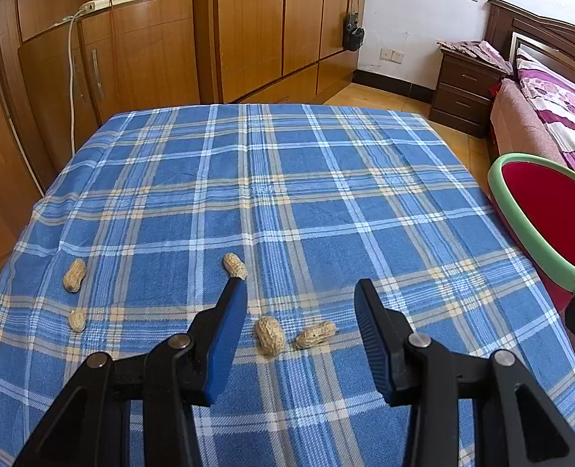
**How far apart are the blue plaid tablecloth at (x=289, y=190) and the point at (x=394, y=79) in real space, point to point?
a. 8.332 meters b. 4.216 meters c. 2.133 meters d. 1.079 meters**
c

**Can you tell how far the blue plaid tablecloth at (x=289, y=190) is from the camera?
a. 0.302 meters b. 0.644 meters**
a

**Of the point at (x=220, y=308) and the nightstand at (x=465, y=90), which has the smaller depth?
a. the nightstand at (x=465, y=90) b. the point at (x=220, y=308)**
b

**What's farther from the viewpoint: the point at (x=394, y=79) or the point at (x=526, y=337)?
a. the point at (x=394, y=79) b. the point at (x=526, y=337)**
a

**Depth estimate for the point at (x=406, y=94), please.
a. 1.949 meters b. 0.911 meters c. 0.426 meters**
a

